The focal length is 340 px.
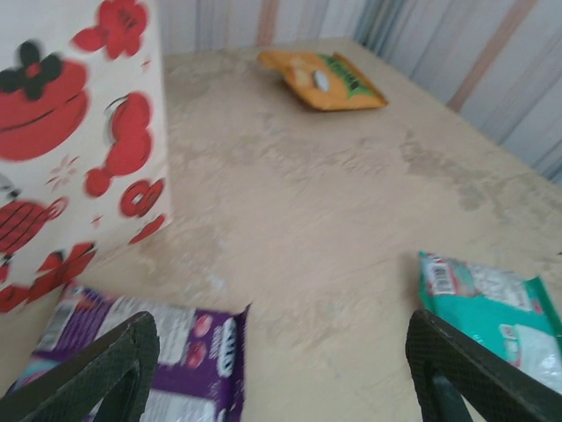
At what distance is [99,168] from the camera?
0.212 m

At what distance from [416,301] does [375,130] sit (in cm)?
29.5

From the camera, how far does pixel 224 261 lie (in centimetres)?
33.4

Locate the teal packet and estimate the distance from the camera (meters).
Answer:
(492, 303), 0.317 meters

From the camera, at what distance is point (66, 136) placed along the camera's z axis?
174mm

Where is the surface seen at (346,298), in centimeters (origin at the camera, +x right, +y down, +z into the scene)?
(6.8, 8.8, 33.7)

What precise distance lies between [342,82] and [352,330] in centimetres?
40.3

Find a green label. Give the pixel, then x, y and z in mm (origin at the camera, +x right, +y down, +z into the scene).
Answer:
(350, 80), at (123, -216, 574)

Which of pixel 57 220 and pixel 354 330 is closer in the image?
pixel 57 220

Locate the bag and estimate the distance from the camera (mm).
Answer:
(71, 132), 175 mm

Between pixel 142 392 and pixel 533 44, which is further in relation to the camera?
pixel 533 44

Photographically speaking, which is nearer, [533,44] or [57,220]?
[57,220]

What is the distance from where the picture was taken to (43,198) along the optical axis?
184 millimetres

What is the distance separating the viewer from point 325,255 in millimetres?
365

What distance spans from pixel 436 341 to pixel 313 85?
0.502m

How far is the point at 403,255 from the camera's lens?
0.389 m

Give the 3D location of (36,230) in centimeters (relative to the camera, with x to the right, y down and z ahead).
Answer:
(-14.0, 1.3, 19.7)

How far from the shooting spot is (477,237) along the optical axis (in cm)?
43.6

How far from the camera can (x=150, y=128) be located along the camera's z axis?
0.247m

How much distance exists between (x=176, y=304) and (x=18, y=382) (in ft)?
0.377
